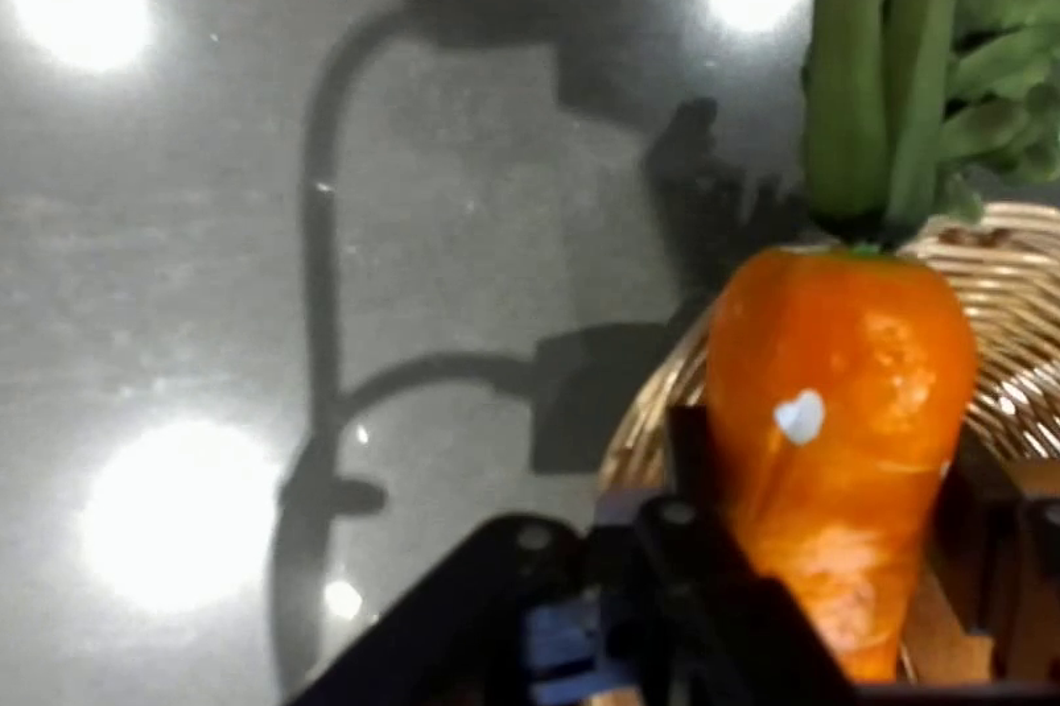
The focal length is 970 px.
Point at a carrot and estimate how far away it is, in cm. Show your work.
Position in the image: (838, 337)
Edge pixels: (709, 422), (939, 485)
Size in pixels = sqrt((939 - 709)^2 + (485 - 422)^2) = 238 px
Actual size: about 3.5 cm
Depth = focal length * actual size / size in pixels = 970 * 3.5 / 238 = 14.3 cm
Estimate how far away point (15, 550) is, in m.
0.20
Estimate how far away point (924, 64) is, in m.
0.14
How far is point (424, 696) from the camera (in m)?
0.09
